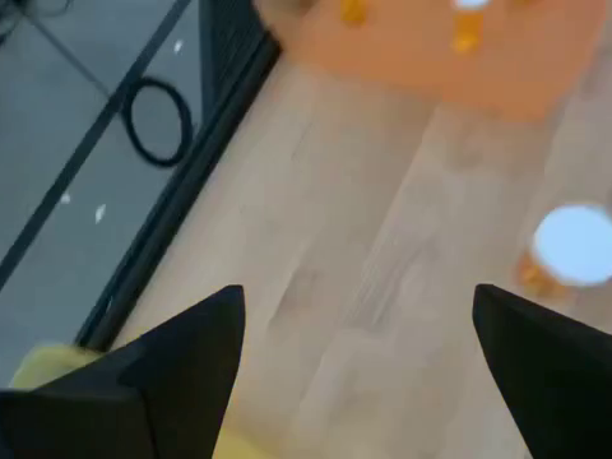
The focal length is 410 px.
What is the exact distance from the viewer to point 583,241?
216 millimetres

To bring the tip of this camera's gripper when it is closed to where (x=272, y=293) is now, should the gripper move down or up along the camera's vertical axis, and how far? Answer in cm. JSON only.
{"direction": "down", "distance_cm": 2.9}

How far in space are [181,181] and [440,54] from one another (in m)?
0.224

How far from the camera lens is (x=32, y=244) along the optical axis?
4.571ft

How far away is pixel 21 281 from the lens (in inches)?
53.30

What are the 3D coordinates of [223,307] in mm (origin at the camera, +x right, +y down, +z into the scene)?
(-18, 17, 92)

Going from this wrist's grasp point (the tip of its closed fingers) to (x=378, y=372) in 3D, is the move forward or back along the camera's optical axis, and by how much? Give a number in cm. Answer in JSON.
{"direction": "forward", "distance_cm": 17.2}

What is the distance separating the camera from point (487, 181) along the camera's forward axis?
0.306 metres

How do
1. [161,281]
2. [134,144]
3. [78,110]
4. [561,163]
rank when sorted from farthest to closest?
[78,110] → [134,144] → [161,281] → [561,163]

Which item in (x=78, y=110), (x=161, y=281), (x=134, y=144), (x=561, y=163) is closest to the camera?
(x=561, y=163)

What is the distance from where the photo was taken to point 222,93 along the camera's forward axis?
0.371m

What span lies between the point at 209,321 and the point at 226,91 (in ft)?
1.054

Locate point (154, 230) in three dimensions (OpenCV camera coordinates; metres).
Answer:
(-0.123, 0.001, 0.342)

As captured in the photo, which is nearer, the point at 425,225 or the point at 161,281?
the point at 425,225

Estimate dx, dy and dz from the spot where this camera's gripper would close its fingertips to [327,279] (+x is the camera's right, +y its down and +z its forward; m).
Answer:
(0.001, 0.018, 0.202)

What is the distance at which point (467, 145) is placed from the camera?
0.319 metres

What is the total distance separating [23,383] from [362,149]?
291mm

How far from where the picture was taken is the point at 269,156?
0.359 meters

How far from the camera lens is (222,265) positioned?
335 millimetres

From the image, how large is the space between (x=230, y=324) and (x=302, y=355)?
21.4 centimetres

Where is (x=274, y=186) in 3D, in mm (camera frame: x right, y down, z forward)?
(-26, -36, 347)

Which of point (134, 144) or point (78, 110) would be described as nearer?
point (134, 144)

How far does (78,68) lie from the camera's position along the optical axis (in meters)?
1.712

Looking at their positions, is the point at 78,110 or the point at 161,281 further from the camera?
the point at 78,110

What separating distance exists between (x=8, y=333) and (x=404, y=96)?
1451mm

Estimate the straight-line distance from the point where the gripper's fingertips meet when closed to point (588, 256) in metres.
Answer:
0.171

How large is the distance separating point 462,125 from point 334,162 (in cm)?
10.6
